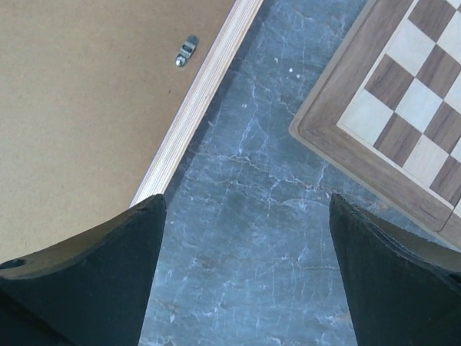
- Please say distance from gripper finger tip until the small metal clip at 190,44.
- 5.2 inches.
